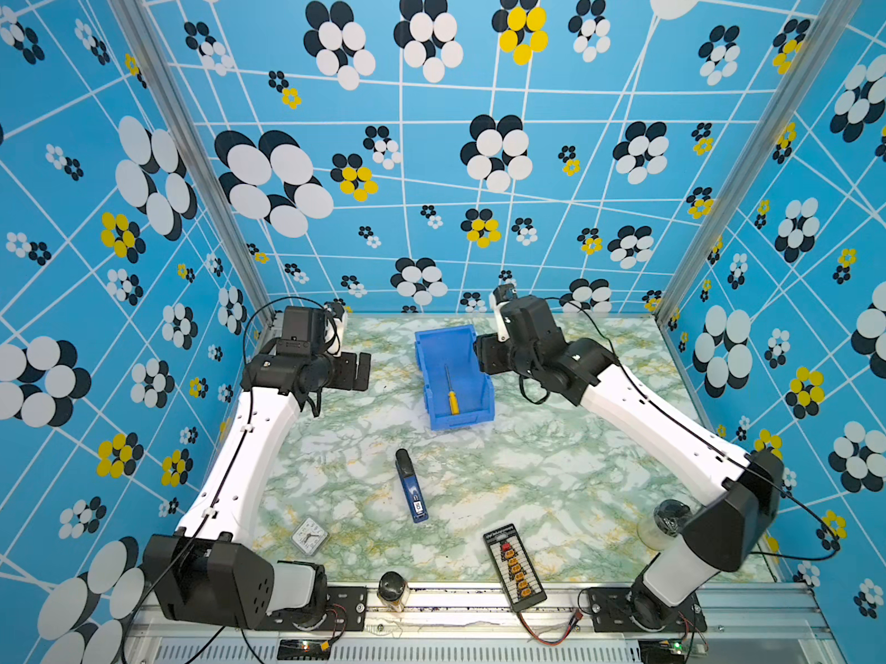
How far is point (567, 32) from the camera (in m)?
0.744
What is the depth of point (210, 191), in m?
0.934
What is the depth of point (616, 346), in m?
1.157
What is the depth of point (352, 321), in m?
1.232
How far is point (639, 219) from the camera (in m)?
1.012
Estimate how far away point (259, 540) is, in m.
0.835
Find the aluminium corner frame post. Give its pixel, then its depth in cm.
(132, 14), 69.0 cm
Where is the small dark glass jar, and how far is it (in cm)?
(392, 588), 67.8 cm
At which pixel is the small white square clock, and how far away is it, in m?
(309, 536), 0.815 m
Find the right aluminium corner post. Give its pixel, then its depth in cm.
(836, 17), 68.7 cm
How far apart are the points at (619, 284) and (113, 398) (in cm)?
120.0
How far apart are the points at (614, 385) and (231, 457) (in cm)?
45.6
